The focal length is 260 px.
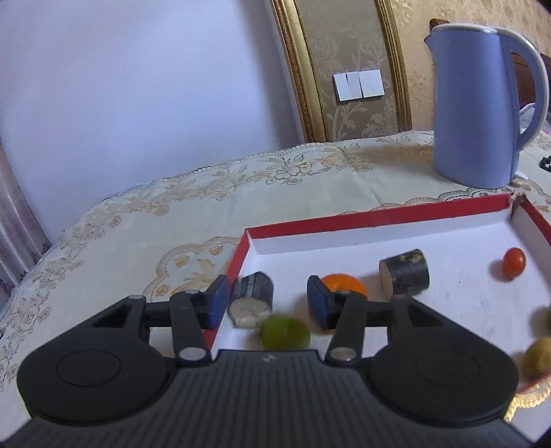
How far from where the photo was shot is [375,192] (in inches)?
12.94

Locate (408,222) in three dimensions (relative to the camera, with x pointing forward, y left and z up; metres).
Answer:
(0.229, -0.138, -0.004)

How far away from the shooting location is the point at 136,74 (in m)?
0.677

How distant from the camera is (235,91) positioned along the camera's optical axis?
0.765 metres

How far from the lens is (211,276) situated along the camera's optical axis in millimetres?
267

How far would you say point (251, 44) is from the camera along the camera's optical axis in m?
0.694

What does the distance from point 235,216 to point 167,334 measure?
0.200m

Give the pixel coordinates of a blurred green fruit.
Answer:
(285, 333)

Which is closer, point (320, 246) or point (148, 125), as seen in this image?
point (320, 246)

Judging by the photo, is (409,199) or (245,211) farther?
(245,211)

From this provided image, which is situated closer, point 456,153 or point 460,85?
point 460,85

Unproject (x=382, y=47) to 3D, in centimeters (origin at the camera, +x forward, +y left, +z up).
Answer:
(65.2, -37.7, 56.6)

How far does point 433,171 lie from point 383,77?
1.803 feet

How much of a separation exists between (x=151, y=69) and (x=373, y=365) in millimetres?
921

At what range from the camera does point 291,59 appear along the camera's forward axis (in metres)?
0.647

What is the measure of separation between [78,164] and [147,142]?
0.323m

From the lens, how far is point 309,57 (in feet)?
2.133

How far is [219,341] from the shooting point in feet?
0.581
